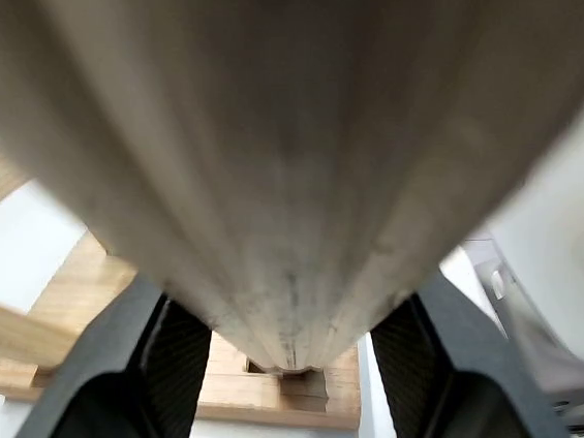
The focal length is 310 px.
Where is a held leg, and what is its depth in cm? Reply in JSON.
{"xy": [272, 148], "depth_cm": 3.5}
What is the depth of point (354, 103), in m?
0.032
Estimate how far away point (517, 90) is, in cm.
3.1
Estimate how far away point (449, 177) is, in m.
0.038
